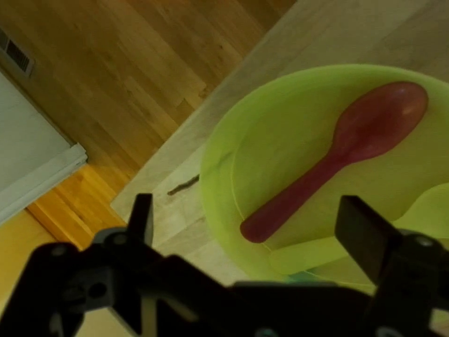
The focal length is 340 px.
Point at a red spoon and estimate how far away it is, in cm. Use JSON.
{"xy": [380, 117], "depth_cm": 17.9}
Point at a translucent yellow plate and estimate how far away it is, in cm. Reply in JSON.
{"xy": [268, 141], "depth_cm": 23.4}
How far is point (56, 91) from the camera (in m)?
1.67
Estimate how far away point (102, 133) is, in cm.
166.9
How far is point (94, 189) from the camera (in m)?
1.94
